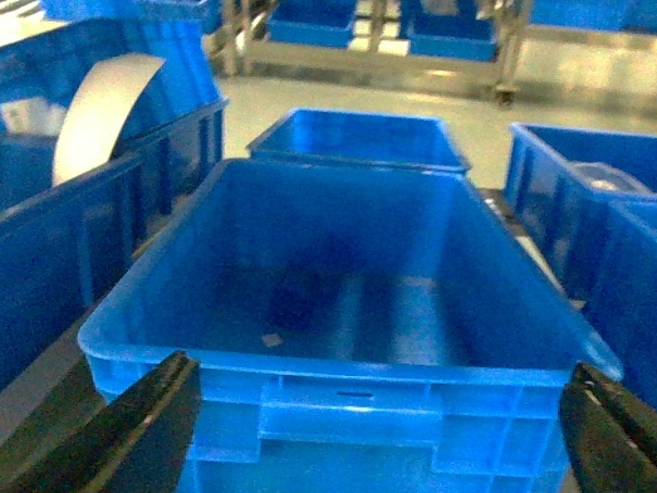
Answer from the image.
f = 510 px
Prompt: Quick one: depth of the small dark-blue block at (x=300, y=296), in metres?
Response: 0.667 m

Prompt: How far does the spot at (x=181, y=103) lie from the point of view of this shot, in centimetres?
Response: 86.7 cm

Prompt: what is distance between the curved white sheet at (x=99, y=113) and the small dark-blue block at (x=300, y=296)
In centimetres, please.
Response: 33.3 cm

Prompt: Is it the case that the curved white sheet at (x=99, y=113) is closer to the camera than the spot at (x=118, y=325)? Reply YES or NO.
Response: NO

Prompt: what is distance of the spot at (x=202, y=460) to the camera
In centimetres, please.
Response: 31.5 cm

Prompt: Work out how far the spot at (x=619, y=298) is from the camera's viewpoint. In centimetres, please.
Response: 56.6 cm

